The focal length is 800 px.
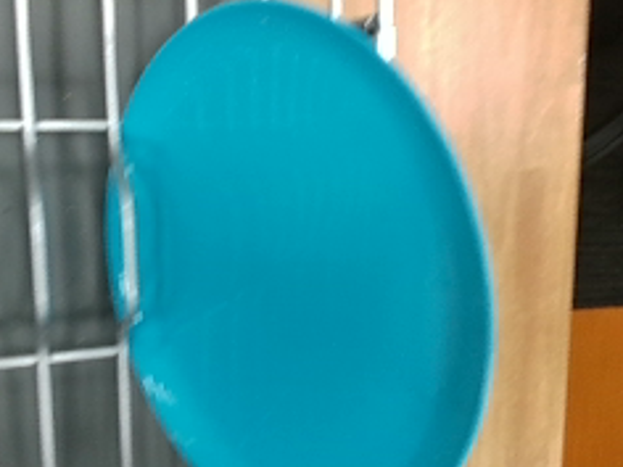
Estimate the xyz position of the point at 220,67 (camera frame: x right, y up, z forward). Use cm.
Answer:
(-3.0, 5.6, 26.8)

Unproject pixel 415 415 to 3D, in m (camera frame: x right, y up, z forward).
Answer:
(0.031, -0.053, 0.238)

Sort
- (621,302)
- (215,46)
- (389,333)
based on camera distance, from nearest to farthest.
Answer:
1. (389,333)
2. (215,46)
3. (621,302)

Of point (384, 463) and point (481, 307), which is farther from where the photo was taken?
point (384, 463)

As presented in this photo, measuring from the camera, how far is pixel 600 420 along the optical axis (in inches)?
55.31

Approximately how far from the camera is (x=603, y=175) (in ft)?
4.339

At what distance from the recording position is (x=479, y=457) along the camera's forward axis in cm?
45.0

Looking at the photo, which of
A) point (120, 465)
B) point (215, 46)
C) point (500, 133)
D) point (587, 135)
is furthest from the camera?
point (587, 135)

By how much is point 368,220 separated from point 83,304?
14.8 centimetres

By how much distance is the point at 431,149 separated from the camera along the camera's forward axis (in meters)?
0.214

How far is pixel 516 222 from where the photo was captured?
0.434m

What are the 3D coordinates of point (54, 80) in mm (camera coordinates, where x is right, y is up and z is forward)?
(-101, 60, 316)

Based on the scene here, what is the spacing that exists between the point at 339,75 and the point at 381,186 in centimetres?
3.5

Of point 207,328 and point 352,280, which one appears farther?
point 207,328

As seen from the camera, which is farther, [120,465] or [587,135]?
[587,135]

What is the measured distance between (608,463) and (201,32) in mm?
1362

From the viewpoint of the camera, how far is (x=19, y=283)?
322mm

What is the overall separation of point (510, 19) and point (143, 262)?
22.9 centimetres

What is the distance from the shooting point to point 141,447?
0.345 metres

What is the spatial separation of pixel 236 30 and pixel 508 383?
0.275m

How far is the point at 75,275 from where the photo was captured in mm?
329

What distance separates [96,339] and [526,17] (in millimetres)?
266

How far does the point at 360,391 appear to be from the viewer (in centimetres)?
25.3
